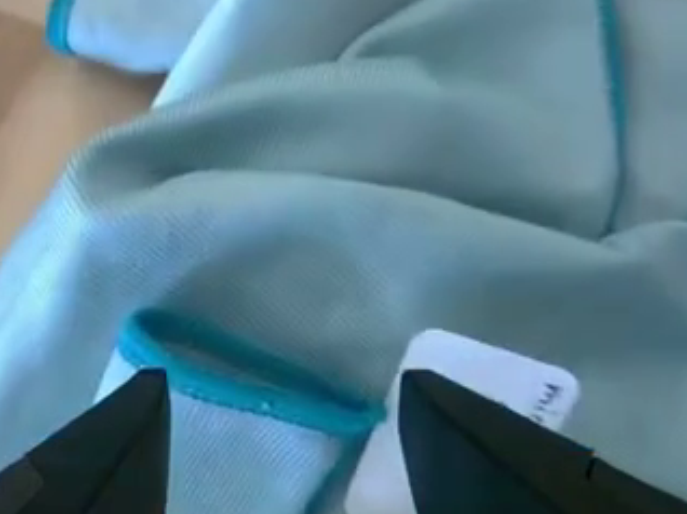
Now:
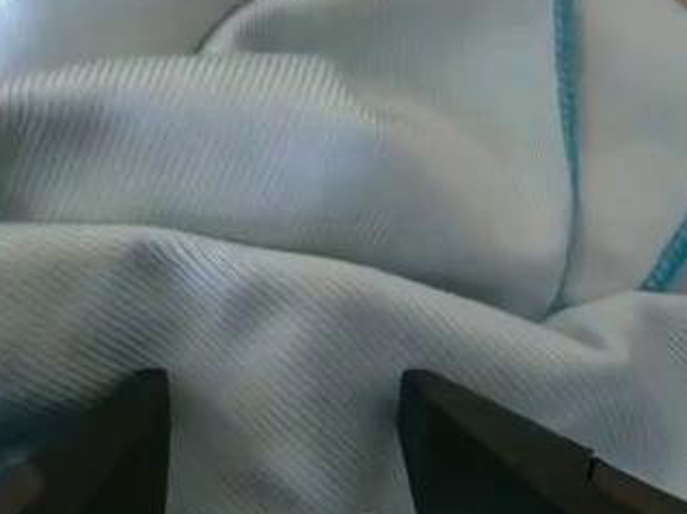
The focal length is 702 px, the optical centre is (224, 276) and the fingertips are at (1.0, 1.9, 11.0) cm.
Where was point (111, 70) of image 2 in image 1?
[279, 76]
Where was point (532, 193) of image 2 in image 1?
[583, 150]
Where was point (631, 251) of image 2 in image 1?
[674, 193]
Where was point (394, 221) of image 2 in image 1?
[471, 168]
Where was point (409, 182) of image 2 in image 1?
[483, 142]
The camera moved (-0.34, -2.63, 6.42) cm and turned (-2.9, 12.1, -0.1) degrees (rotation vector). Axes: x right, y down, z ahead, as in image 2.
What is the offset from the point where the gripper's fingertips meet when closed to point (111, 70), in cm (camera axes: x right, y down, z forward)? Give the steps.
In image 1: (279, 76)
Lens distortion: small
Corrected for the turn = (279, 76) rotated by (2.9, -12.1, 0.1) degrees = (130, 36)
Shift in y = 36 - 70 = -34 px
Pixels from centre = 36 - 276 = -240 px
Depth = (focal length × move down - pixels from centre × move ahead) / shift = (702 × (-2.63) - (-240) × 6.42) / (-34) = (-1846.26 - (-1540.8)) / (-34) = -305.46 / (-34) = 9.0 cm
Right of the camera = (x - centre x) × depth / focal length = (111 - 224) × 9.0 / 702 = -1.4 cm
Down from the camera = (y - centre y) × depth / focal length = (70 - 276) × 9.0 / 702 = -2.6 cm
Offset = (right, down, depth) - fingertips = (-1.4, -2.6, 9.0) - (1.0, 1.9, 11.0) = (-2.4, -4.5, -2.0) cm
If I closed now, would that point be between the fingertips? no
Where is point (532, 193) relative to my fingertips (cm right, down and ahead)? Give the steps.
In image 1: (583, 150)
Lens distortion: small
Corrected for the turn = (583, 150) rotated by (2.9, -12.1, 0.1) degrees = (415, 125)
Shift in x = 415 - 532 = -117 px
Pixels from centre = 415 - 224 = 191 px
Depth = (focal length × move right - pixels from centre × move ahead) / shift = (702 × (-0.34) - 191 × 6.42) / (-117) = (-238.68 - 1226.22) / (-117) = -1464.9 / (-117) = 12.5 cm
Right of the camera = (x - centre x) × depth / focal length = (532 - 224) × 12.5 / 702 = 5.5 cm
Down from the camera = (y - centre y) × depth / focal length = (193 - 276) × 12.5 / 702 = -1.5 cm
Offset = (right, down, depth) - fingertips = (5.5, -1.5, 12.5) - (1.0, 1.9, 11.0) = (4.5, -3.4, 1.5) cm
If I closed now, would that point be between the fingertips? no
